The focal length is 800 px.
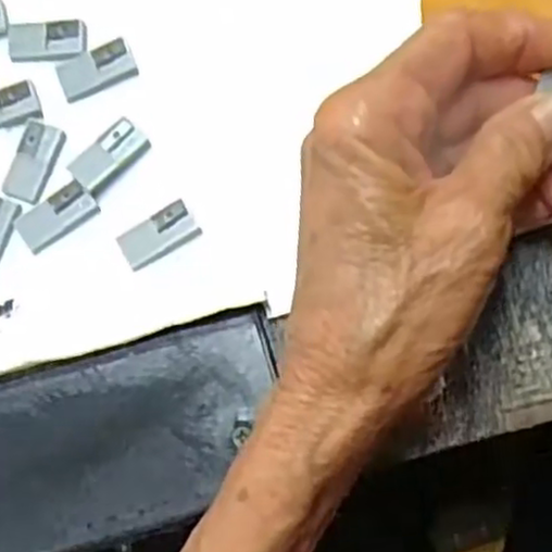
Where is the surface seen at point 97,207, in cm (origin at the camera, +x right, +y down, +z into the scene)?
(-6.1, -2.3, 27.8)

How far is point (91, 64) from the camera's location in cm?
28.9

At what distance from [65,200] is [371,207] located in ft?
0.414

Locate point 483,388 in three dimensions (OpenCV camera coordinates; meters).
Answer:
(0.067, 0.037, 0.258)

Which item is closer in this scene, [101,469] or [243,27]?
[101,469]

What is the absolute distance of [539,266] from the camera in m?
0.265

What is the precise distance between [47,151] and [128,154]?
0.029 m

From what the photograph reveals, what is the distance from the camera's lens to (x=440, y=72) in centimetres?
20.7

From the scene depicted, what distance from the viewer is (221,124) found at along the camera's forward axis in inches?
11.11

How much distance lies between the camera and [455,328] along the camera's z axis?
194 millimetres

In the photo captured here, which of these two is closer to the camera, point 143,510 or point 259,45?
point 143,510

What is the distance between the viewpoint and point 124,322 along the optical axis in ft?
0.860

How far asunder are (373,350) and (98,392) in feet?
0.342

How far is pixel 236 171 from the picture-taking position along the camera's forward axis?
27.8 cm

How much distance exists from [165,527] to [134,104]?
144 millimetres

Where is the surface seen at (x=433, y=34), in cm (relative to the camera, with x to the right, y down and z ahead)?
(4.0, -6.1, 20.8)

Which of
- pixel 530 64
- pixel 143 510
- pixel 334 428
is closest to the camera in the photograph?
pixel 334 428

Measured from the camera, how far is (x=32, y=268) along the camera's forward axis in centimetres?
27.6

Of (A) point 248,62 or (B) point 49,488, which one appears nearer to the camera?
(B) point 49,488

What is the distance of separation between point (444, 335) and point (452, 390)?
7.0 cm

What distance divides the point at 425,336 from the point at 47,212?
147 millimetres

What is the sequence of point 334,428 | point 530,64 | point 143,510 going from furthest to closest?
point 143,510 → point 530,64 → point 334,428

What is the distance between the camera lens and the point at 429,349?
0.193 m
